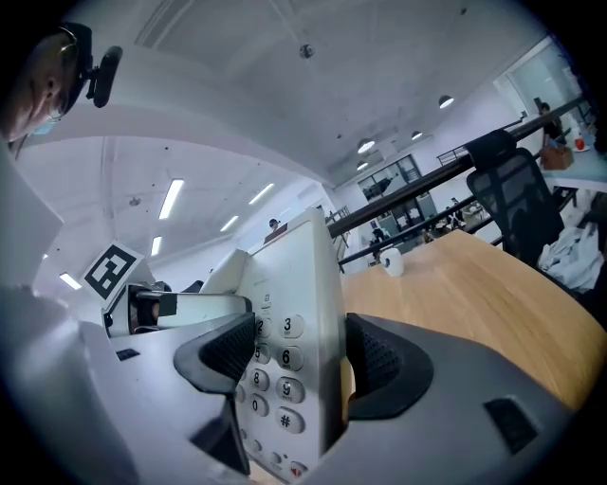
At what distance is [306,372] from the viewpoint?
0.07 metres

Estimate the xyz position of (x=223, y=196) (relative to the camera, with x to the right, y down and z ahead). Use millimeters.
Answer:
(-2458, -1430, 4008)

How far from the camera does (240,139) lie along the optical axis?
46.12 inches

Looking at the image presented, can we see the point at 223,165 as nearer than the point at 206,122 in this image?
No

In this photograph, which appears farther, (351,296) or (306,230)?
(351,296)

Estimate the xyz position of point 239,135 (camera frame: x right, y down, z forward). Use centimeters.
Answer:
(-60.4, -102.5, 112.1)

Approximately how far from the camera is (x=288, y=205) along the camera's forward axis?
16.482ft

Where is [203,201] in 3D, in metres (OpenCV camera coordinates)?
(-2.875, -1.199, 3.591)

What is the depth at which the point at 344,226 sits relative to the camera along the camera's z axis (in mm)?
788

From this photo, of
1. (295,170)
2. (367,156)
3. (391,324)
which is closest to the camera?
(391,324)

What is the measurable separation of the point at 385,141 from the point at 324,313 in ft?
21.39

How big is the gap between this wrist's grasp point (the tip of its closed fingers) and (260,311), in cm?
2.7

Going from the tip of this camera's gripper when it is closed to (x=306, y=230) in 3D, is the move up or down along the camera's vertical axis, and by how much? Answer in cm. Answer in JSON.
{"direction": "up", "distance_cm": 6.3}

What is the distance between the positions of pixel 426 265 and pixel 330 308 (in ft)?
1.77

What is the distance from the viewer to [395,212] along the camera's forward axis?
5.45 meters

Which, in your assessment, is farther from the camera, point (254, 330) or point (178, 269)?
point (178, 269)

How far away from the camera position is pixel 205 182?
304.8cm

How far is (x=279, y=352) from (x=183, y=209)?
4746mm

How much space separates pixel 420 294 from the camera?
33.3 centimetres

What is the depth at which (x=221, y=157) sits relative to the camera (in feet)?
8.87

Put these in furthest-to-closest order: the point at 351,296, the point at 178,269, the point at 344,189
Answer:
the point at 344,189, the point at 178,269, the point at 351,296

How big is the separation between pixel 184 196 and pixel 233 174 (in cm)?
141.6

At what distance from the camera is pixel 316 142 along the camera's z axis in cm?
341.1

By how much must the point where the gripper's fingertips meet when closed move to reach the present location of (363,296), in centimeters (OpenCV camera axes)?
(23.5, 14.8, 38.6)

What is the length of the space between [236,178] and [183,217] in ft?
6.61

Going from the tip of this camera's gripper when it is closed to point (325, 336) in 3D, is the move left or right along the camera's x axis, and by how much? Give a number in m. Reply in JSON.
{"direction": "right", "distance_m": 0.021}

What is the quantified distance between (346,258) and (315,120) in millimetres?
3355
